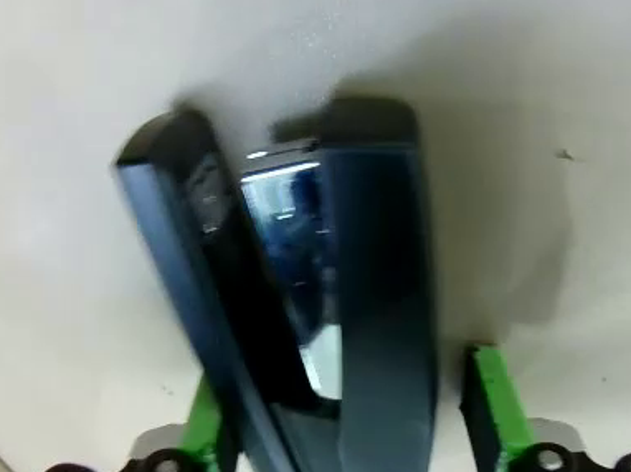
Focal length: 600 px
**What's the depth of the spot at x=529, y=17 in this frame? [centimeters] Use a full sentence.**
The camera is separated from the spot at x=529, y=17 by 10.7 cm.

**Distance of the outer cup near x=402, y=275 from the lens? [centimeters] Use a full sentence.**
I can't find the outer cup in this picture.

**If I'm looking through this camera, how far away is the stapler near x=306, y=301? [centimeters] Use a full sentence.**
Along the camera's viewing axis, the stapler near x=306, y=301 is 11.6 cm out.

